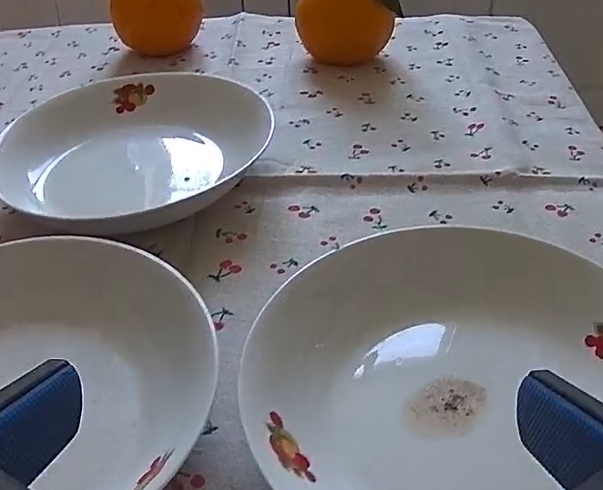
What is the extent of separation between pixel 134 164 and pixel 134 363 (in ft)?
0.571

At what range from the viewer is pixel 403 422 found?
0.870 feet

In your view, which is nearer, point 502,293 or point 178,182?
point 502,293

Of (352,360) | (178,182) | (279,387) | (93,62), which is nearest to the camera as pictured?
(279,387)

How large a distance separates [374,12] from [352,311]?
11.75 inches

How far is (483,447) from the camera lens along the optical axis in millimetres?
252

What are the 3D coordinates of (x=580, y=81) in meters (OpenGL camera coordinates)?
(0.561, 0.323, -1.254)

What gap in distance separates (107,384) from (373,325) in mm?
121

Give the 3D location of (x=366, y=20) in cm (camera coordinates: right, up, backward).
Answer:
(5.1, 17.6, -51.2)

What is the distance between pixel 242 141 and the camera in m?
0.419

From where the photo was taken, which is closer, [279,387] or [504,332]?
[279,387]

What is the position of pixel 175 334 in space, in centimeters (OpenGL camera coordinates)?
(-5.4, -3.9, -28.6)

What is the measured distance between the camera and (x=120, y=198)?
39.7 centimetres

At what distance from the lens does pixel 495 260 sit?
31.2 centimetres

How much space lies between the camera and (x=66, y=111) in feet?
1.478

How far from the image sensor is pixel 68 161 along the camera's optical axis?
430 millimetres

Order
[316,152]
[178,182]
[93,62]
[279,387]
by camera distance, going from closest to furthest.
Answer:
[279,387] < [178,182] < [316,152] < [93,62]

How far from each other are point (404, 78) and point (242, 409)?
35.9 centimetres

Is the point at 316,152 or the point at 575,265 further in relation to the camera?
the point at 316,152

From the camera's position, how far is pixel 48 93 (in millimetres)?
532

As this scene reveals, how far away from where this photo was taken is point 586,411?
0.339 feet

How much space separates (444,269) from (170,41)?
0.359 metres

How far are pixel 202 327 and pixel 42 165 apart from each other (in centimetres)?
21.1
